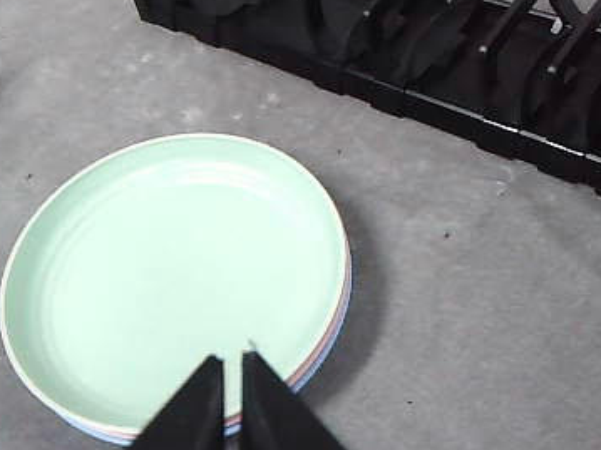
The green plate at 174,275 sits 46 centimetres from the camera.
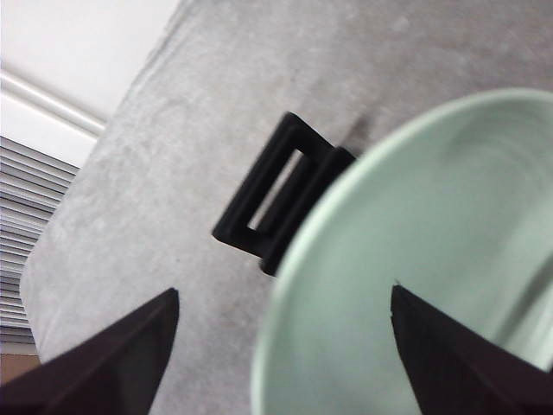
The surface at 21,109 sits 115 centimetres from the camera.
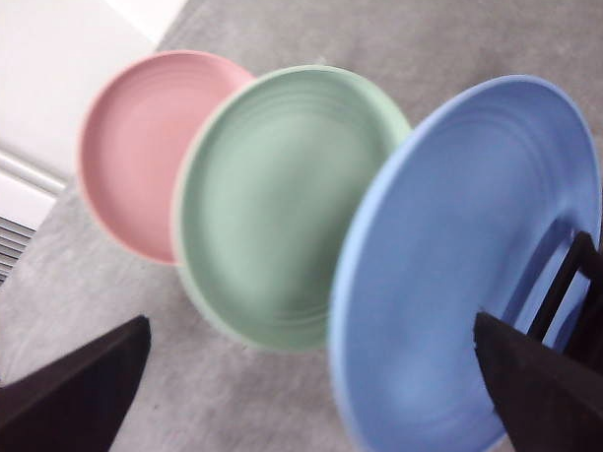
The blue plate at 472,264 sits 24 centimetres from the camera.
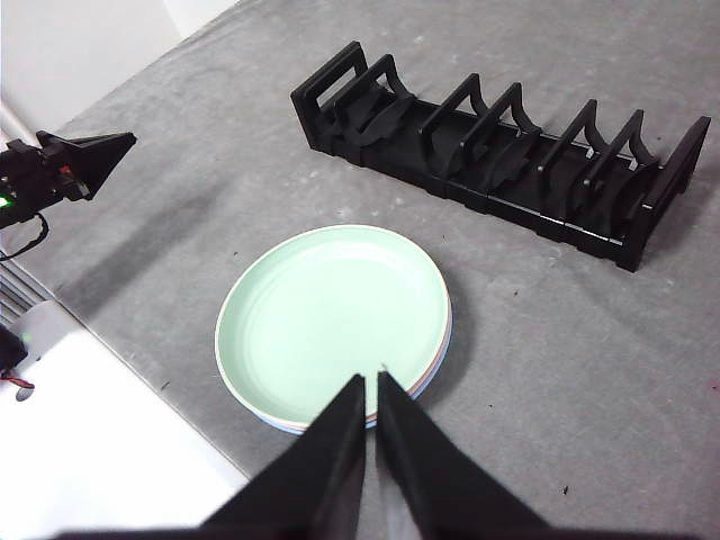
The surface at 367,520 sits 36 centimetres from the camera.
